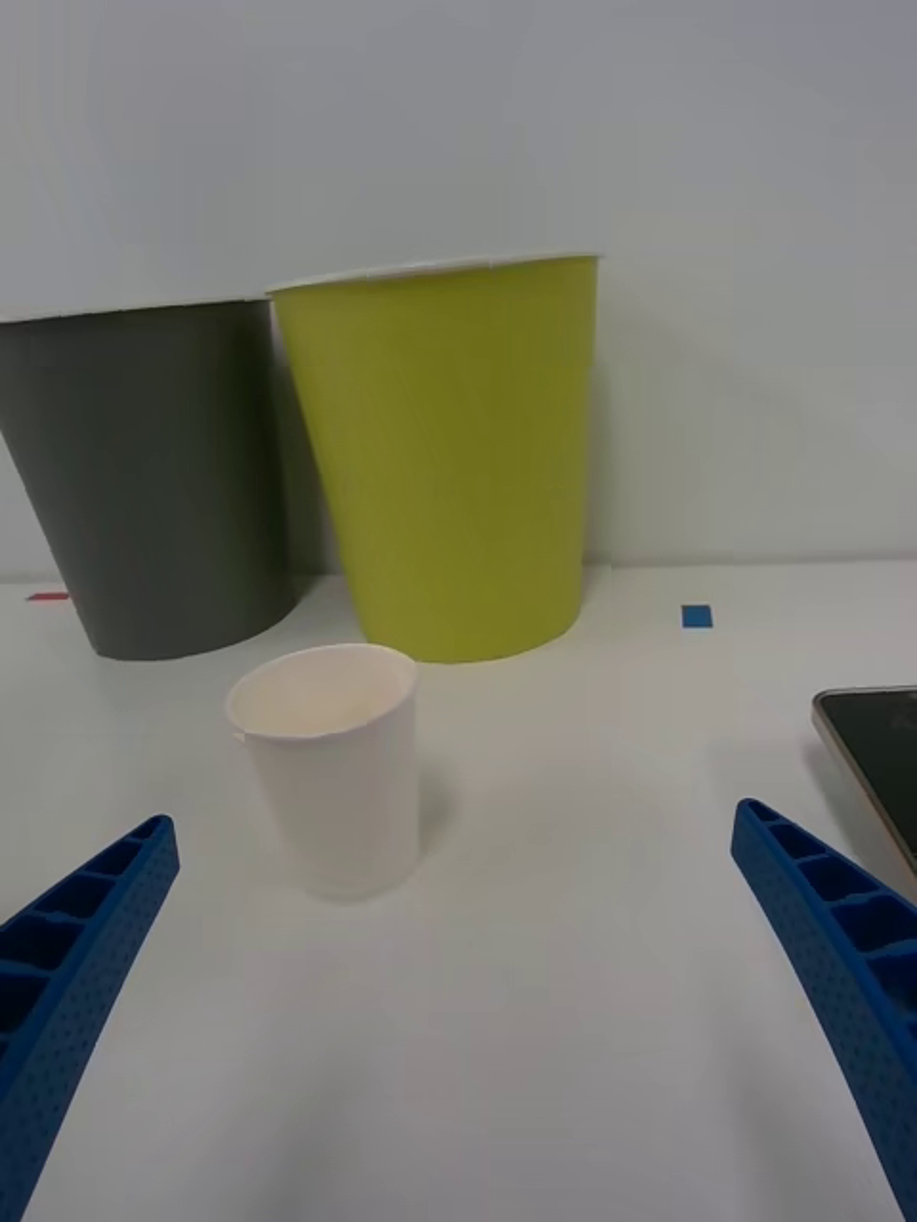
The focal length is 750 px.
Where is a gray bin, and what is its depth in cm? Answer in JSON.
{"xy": [153, 472], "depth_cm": 46.7}
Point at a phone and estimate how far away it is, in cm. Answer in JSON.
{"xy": [877, 739], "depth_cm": 28.8}
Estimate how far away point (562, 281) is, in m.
0.396
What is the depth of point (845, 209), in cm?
47.2
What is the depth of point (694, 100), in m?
0.463
